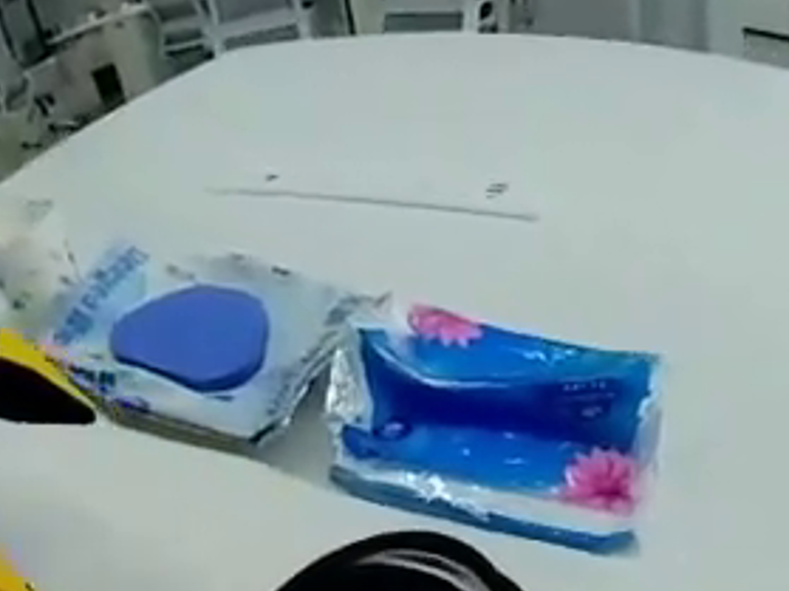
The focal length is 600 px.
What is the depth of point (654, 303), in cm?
30.4
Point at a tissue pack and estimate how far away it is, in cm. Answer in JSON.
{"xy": [510, 425], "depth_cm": 24.5}
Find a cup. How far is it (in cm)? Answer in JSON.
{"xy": [24, 241], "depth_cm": 32.0}
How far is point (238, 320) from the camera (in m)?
0.33
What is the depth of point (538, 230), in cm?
37.4
